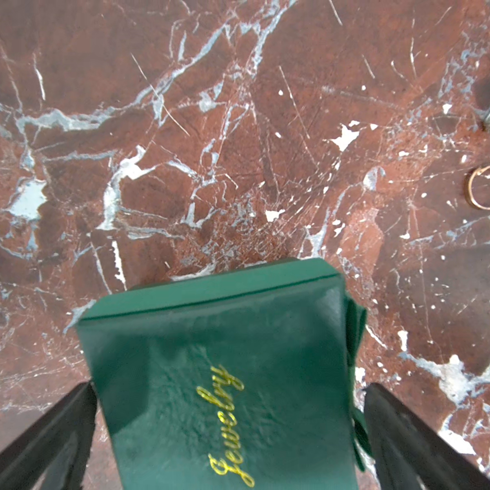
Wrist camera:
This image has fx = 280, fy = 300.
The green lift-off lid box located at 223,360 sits 1.9 centimeters from the gripper's fingertips.
